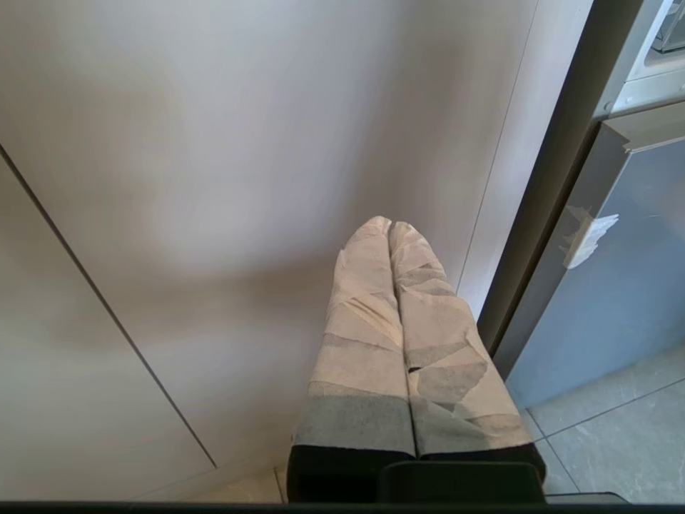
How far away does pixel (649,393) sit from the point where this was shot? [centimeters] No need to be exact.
Close to 115 centimeters.
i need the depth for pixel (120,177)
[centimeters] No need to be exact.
Around 39 centimeters.
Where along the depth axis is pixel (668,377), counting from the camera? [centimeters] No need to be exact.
Roughly 118 centimeters.
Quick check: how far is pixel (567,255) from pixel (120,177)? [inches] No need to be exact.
I'd say 22 inches.
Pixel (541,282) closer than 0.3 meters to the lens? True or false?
False
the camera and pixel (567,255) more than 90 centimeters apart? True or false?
False
